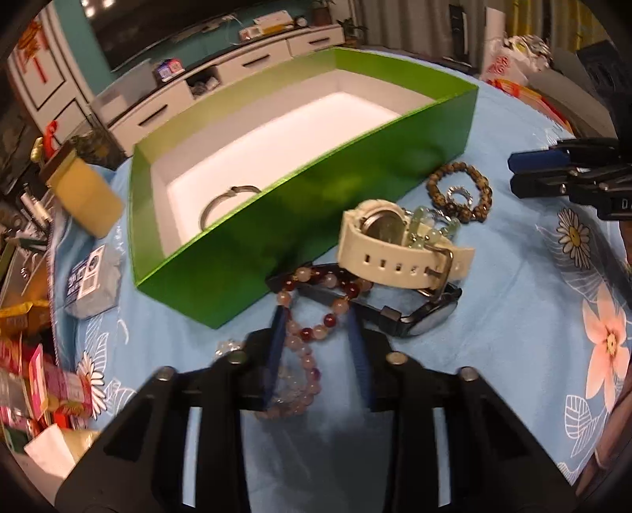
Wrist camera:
Operator: Work out how far the spot at <162, 150> is from the spot at <262, 93>. (in metres) Digits only.
Robot: 0.134
Operator: The spot at <370, 233> — depth in metres? Digits only.
Robot: 0.124
Operator: Say whether the spot at <162, 150> is located less than 0.1 meters from the camera that shot this.
Robot: no
Operator: Who's closer to the camera, the spot at <316, 229> or the spot at <262, 93>?
Robot: spot at <316, 229>
Operator: How far is the spot at <313, 182> from me, looking through this camera in metres? Digits only.
Robot: 0.112
